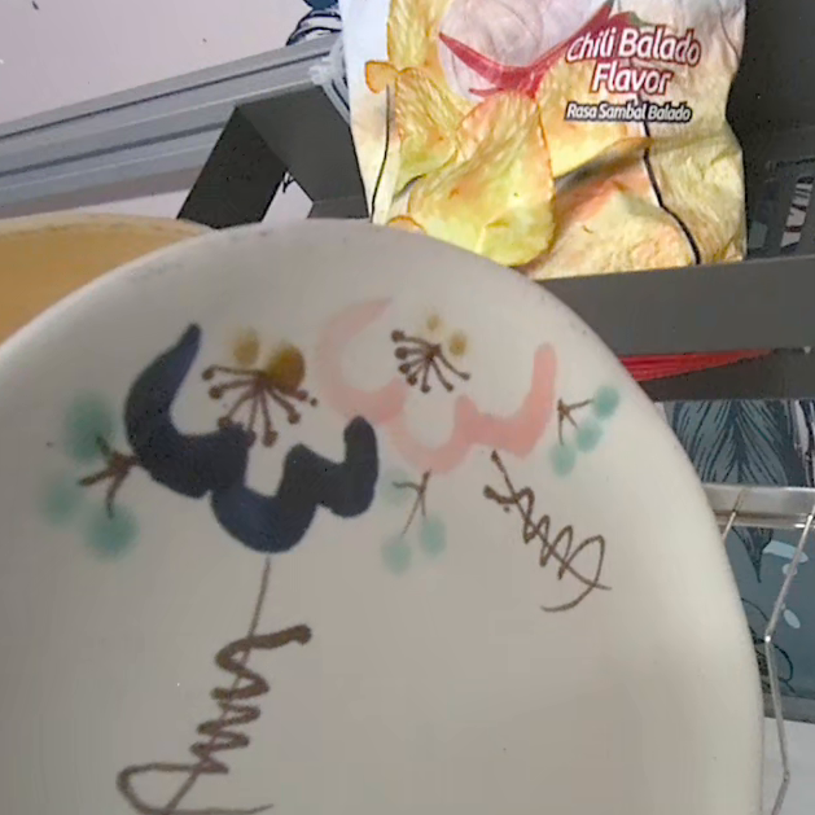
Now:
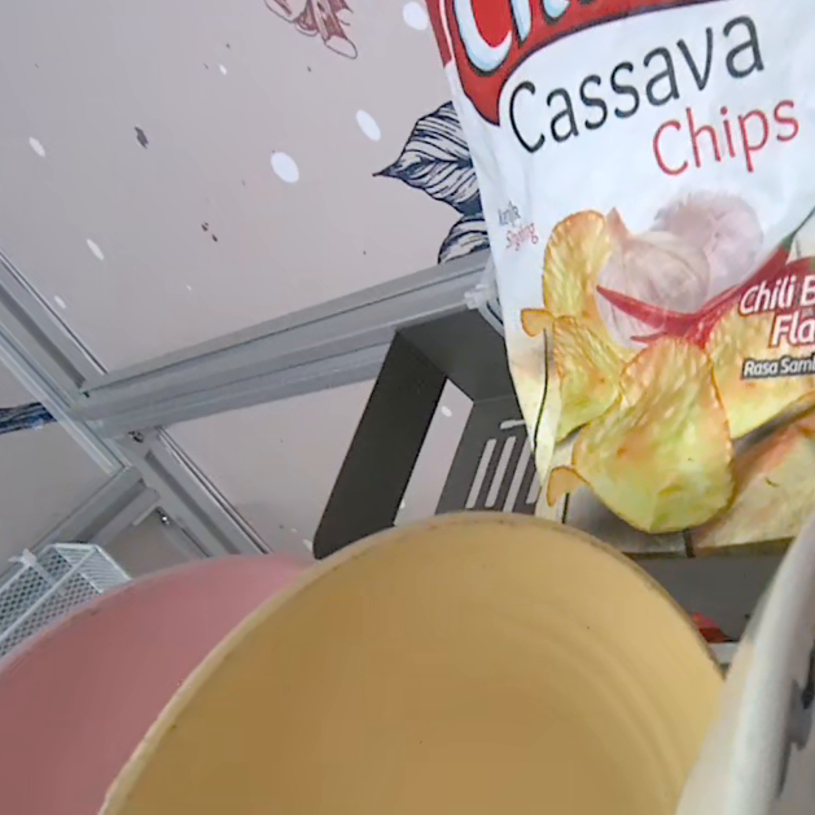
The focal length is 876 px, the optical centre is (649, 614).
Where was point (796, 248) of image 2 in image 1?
[617, 4]
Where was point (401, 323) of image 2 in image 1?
[240, 99]
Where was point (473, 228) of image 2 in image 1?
[323, 22]
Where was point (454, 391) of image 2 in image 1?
[292, 188]
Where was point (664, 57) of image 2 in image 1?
out of view
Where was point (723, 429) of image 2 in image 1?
[547, 167]
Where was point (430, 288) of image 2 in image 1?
[274, 69]
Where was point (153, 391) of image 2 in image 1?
out of view
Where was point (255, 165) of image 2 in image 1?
out of view
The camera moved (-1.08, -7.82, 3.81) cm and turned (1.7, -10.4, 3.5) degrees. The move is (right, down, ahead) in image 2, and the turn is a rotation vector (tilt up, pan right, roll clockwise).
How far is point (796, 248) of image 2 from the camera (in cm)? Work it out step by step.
In image 1: (617, 4)
Lens distortion: small, but non-square pixels can throw off triangulation
Depth by eye: about 24.1 cm
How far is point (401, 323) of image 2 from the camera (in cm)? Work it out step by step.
In image 1: (240, 99)
Lens distortion: small, but non-square pixels can throw off triangulation
Depth by eye: about 42.2 cm
